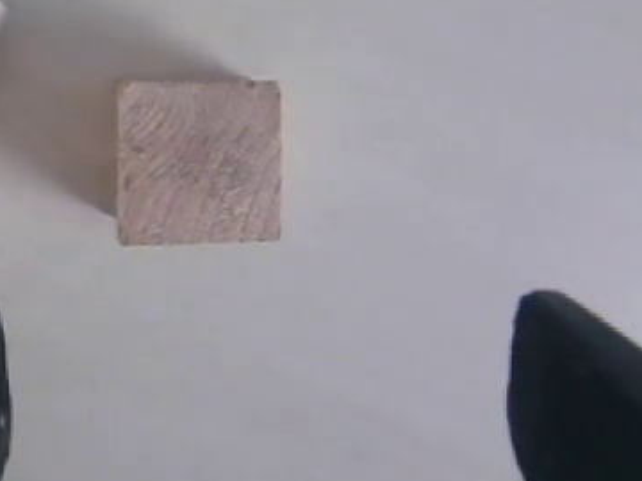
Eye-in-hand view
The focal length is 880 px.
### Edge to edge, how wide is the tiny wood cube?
48mm

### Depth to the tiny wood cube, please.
262mm

